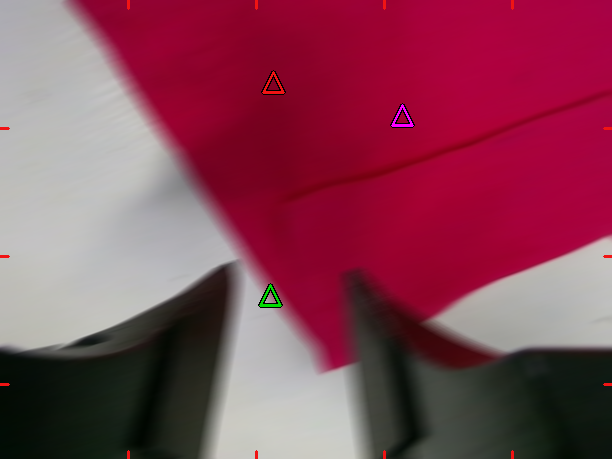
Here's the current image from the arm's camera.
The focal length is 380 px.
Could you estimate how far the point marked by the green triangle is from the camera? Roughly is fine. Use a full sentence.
In camera coordinates, the point marked by the green triangle has a depth of 24 cm.

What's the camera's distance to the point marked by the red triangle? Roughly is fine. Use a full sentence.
The distance between the lens and the point marked by the red triangle is 19 cm.

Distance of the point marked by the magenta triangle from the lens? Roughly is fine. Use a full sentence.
From the lens, the point marked by the magenta triangle is about 21 cm away.

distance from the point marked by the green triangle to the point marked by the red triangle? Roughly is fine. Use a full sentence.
The segment joining the point marked by the green triangle and the point marked by the red triangle has a length of 13 cm.

